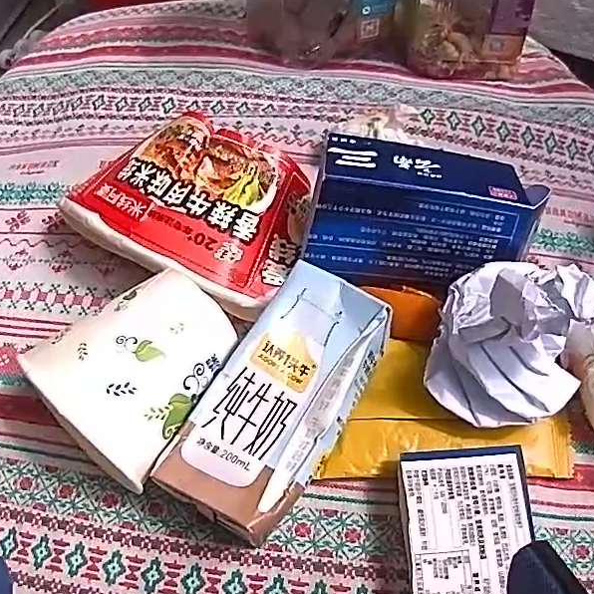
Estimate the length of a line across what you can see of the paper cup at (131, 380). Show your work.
Actual size ≈ 8.4 cm
Opposite edges: (68, 433), (220, 306)
Apparent size = √((220 - 68)² + (433 - 306)²) = 198 px
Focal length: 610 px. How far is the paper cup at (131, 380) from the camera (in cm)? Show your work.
Distance from the camera = focal length · actual size / apparent size = 610 · 8.4 / 198 = 25.9 cm
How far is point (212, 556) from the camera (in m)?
0.258
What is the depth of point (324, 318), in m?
0.268
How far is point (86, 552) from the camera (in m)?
0.258
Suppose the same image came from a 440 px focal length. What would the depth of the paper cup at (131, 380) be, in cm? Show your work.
Distance from the camera = focal length · actual size / apparent size = 440 · 8.4 / 198 = 18.7 cm
